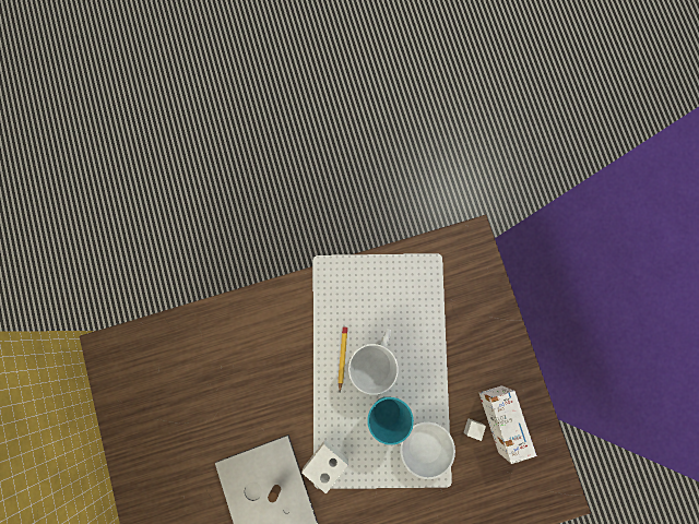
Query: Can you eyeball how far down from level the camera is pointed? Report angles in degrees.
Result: 82 degrees
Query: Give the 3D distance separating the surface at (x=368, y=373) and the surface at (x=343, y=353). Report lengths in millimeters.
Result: 62 mm
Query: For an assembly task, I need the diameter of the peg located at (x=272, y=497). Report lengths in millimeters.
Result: 16 mm
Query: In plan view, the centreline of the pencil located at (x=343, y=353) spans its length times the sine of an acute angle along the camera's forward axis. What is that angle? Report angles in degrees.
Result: 85 degrees
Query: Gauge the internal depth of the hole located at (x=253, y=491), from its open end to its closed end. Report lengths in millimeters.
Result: 5 mm
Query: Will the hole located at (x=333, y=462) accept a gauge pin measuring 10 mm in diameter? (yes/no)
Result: Yes
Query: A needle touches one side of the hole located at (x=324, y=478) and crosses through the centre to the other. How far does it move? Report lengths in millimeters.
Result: 17 mm
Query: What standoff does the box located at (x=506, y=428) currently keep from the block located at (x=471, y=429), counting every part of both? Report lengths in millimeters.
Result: 12 mm
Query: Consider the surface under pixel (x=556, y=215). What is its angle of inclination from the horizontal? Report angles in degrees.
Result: 90 degrees
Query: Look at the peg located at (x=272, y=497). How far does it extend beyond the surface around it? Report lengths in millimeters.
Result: 42 mm
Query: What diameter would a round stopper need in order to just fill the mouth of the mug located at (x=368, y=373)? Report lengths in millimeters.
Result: 83 mm
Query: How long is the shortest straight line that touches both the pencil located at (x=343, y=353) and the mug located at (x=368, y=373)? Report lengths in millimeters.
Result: 14 mm
